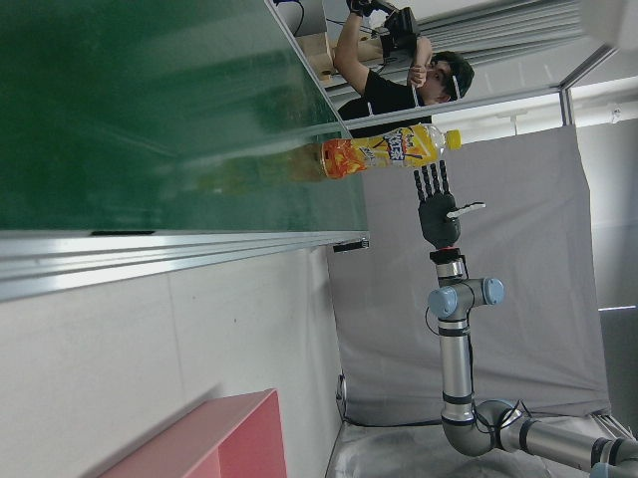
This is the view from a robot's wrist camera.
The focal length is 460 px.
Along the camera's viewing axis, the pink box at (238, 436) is 677 millimeters out.
